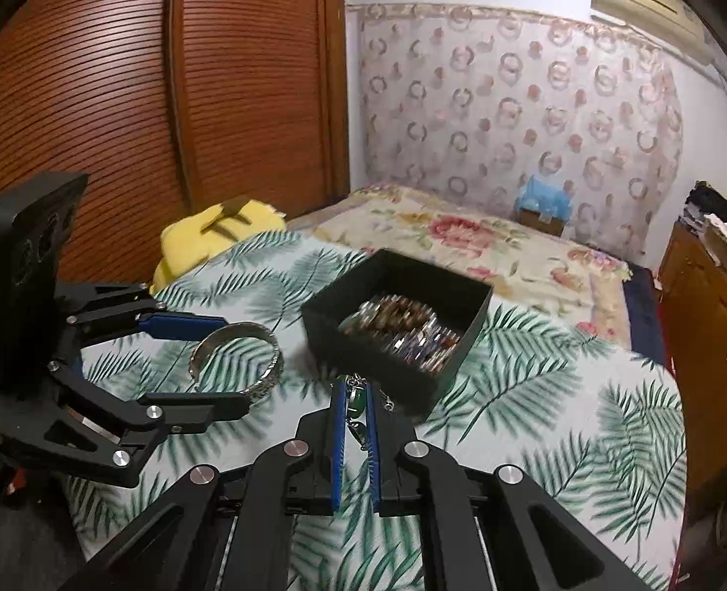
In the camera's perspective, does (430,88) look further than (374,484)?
Yes

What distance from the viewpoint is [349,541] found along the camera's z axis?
145 millimetres

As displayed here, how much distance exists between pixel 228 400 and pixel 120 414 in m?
0.053

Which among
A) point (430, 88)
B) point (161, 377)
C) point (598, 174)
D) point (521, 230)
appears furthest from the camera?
point (430, 88)

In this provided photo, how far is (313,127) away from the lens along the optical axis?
1.184 metres

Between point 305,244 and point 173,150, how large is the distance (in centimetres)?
68.9

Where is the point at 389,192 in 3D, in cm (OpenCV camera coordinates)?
(12.9, -49.9, 141.5)

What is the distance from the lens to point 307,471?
2.77 inches

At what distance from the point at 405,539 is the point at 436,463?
13.1 cm

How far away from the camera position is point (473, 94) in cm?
157.3

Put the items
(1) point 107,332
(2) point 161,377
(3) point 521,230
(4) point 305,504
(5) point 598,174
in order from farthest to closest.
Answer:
(5) point 598,174 > (3) point 521,230 > (2) point 161,377 > (1) point 107,332 > (4) point 305,504

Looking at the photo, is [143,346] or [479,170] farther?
[479,170]

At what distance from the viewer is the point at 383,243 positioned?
106.2 centimetres

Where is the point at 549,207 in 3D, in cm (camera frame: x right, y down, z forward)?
(117.5, -57.2, 160.2)

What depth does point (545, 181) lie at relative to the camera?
5.355 feet

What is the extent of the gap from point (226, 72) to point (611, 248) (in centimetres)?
226.1

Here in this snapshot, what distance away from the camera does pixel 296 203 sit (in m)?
1.273

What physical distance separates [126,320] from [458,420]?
9.68 inches

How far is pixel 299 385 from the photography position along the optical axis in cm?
25.0

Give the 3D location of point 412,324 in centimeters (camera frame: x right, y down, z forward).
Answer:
(4.4, 2.6, 26.9)

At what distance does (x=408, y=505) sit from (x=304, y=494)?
0.027 m

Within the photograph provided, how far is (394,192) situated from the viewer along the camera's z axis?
142.7cm

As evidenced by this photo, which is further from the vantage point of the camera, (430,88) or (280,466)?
(430,88)
